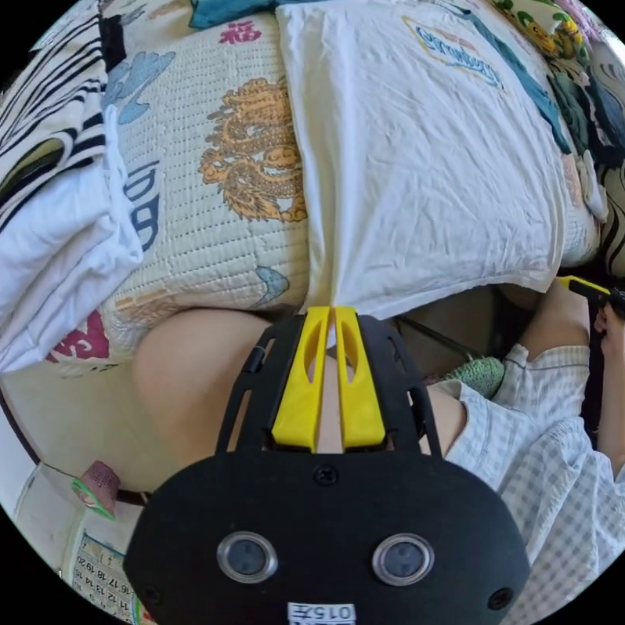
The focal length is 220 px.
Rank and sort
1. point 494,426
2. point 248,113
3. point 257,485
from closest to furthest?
point 257,485
point 248,113
point 494,426

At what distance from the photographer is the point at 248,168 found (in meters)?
0.193

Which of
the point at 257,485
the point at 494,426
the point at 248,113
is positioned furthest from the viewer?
the point at 494,426

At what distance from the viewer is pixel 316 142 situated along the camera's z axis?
194mm

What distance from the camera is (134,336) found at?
0.730 feet

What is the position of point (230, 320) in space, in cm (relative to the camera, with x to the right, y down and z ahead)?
(-8.4, 0.9, 21.8)

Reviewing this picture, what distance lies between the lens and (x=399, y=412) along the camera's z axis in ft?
0.215

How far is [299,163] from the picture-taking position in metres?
0.200

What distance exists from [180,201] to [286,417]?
223 millimetres

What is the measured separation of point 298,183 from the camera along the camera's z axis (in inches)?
7.89

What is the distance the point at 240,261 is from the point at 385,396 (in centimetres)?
18.2

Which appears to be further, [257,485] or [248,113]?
[248,113]

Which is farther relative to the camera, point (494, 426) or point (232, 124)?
point (494, 426)

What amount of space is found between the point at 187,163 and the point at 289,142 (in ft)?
0.367

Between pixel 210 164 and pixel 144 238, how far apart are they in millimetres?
101

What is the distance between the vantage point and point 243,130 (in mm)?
185

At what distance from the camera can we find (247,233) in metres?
0.199

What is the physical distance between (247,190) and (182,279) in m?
0.107

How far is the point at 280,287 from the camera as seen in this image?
8.94 inches

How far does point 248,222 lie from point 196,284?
80 mm

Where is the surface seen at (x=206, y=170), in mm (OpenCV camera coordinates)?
(-113, -144, 185)

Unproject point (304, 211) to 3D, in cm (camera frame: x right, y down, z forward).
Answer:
(-0.9, -9.9, 20.5)

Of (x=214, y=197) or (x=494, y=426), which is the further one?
(x=494, y=426)
